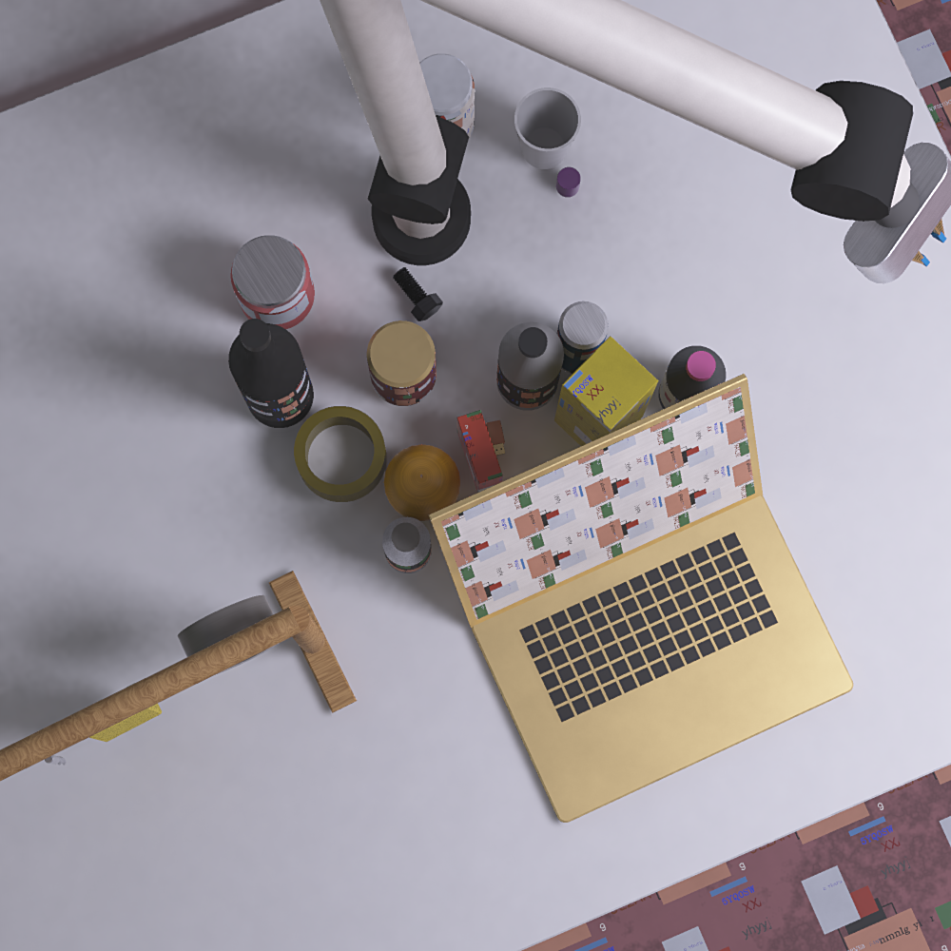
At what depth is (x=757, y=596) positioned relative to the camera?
2.35 m

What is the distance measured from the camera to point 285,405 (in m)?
2.28

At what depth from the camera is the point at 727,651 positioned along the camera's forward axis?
92.18 inches

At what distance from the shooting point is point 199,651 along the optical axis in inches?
82.37

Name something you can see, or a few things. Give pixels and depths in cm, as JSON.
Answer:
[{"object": "can", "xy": [401, 362], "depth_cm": 229.2}]

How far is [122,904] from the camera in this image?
2304 mm

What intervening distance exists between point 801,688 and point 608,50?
2.901 feet

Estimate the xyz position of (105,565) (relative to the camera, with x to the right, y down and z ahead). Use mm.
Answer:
(-411, 100, 2365)

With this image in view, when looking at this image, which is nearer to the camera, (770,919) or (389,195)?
(389,195)

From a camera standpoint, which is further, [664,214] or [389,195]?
[664,214]

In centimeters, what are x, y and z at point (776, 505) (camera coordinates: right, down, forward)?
(33.6, 3.3, 238.1)

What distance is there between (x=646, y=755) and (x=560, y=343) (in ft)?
1.50

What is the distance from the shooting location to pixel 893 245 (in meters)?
1.94

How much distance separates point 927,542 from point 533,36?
3.015ft

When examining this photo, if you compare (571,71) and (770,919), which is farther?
(770,919)

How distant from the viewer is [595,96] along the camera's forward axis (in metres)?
2.46

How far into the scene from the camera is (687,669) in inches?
92.04

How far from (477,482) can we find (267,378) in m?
0.27
